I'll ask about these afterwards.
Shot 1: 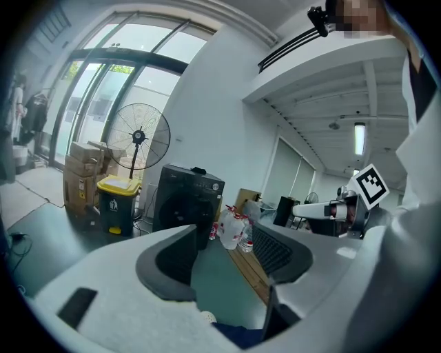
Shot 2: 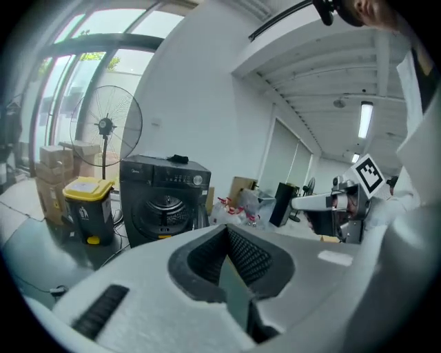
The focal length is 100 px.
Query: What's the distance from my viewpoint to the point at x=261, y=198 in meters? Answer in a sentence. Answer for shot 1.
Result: I'd say 2.43 metres.
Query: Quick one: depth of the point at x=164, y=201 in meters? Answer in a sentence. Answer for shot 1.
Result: That's 0.81 metres.
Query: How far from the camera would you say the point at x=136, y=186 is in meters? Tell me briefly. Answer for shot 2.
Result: About 0.52 metres.
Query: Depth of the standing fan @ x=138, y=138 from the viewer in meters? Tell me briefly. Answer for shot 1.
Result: Looks like 0.99 metres.
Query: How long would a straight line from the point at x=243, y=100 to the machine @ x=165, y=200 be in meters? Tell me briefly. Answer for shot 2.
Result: roughly 1.94 metres
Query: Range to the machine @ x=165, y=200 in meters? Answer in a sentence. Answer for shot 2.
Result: The machine @ x=165, y=200 sits about 1.10 metres away.
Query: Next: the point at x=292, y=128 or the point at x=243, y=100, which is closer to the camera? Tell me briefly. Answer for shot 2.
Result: The point at x=243, y=100, by the look of it.
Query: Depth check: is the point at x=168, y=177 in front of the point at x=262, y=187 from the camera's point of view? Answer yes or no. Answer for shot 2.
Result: Yes
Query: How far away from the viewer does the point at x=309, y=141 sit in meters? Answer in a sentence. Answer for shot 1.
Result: The camera is 2.66 metres from the point at x=309, y=141.
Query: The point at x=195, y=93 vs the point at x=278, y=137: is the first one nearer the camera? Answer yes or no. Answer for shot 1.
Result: Yes
